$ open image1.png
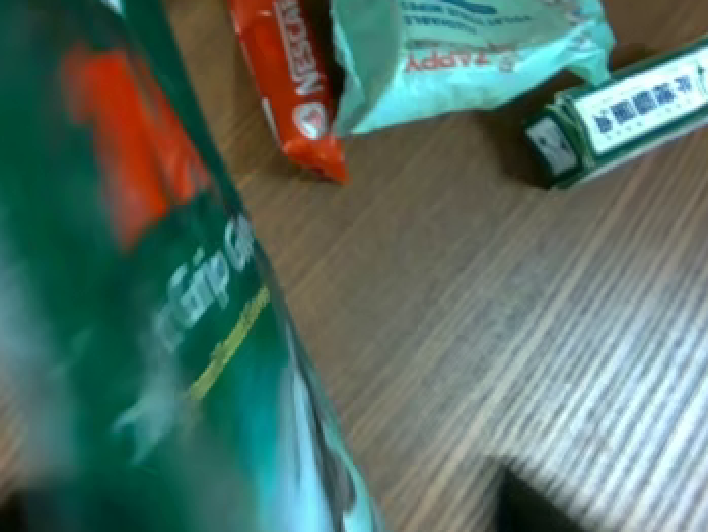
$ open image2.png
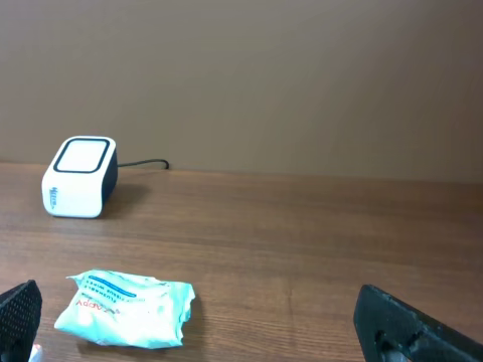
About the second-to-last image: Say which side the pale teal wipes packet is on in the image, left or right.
right
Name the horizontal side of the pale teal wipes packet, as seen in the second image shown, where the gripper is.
right
